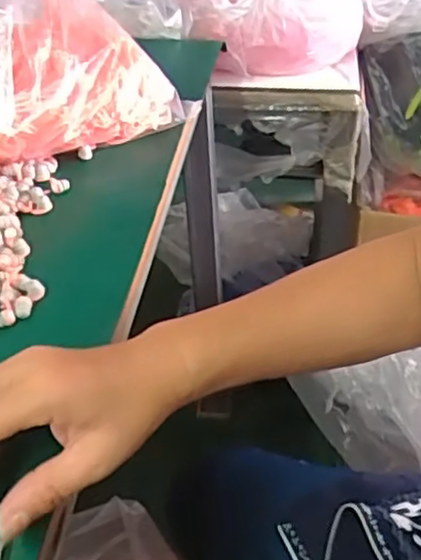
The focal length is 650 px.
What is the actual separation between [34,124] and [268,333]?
26.3 cm

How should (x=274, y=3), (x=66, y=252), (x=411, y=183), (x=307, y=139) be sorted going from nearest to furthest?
(x=66, y=252), (x=274, y=3), (x=307, y=139), (x=411, y=183)

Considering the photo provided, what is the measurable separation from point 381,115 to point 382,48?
9.9 cm

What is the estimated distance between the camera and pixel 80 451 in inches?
13.08

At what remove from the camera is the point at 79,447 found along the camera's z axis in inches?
13.08

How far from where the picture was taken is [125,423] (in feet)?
1.12

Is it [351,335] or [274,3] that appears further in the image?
[274,3]

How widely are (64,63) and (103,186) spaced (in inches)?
4.64

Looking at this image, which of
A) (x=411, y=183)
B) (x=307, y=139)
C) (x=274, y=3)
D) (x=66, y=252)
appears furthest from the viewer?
(x=411, y=183)

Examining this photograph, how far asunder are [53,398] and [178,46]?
536mm

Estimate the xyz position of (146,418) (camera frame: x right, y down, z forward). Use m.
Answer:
(-0.032, 0.070, 0.348)

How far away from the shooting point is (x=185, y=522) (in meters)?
0.64

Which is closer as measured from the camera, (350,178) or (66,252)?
(66,252)

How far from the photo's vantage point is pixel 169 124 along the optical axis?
1.978 ft

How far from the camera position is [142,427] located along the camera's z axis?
0.35m

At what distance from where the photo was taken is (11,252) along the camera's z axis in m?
0.48

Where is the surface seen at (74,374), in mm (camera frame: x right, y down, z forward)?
(-67, 46, 336)

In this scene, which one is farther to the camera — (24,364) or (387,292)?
(387,292)

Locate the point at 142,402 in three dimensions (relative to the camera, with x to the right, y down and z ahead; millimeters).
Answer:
(-34, 62, 347)

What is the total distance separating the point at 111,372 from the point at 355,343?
0.503ft

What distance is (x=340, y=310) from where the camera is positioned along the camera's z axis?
40.1 centimetres

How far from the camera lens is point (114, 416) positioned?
1.105 feet

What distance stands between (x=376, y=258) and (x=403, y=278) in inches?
0.90
